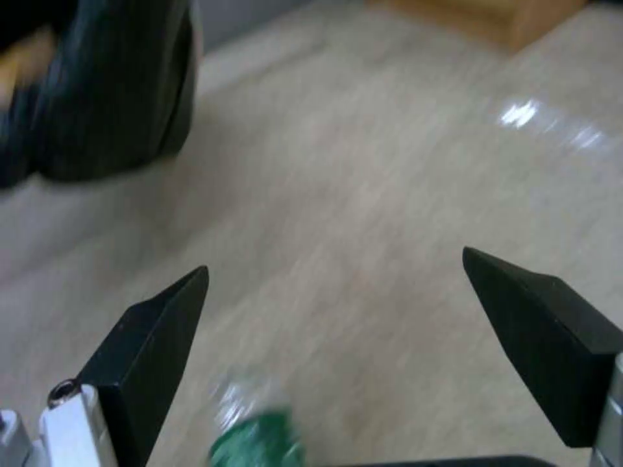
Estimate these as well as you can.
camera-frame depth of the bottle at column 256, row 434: 19 cm.
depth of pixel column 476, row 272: 12 cm.
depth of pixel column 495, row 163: 41 cm.
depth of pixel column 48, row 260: 38 cm.
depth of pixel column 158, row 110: 23 cm.
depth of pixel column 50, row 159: 20 cm.
